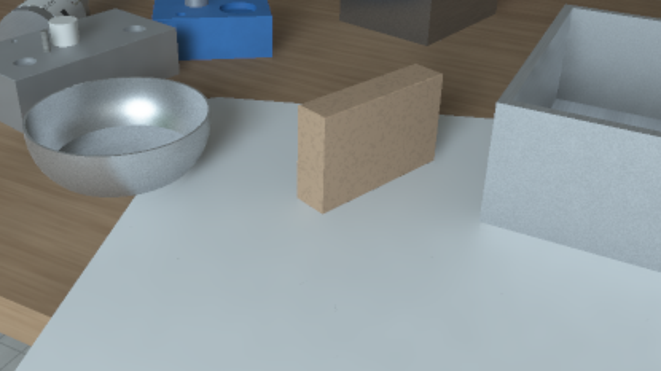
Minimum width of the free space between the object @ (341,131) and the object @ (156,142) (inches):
3.0
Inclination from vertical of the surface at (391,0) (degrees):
0
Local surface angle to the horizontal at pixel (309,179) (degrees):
90
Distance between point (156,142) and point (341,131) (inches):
6.9
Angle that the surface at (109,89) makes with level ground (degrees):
85
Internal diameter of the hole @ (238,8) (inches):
1.5
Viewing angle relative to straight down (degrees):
58
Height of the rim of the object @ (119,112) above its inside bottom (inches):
1.5
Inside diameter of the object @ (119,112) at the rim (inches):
5.1
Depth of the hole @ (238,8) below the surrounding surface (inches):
0.3
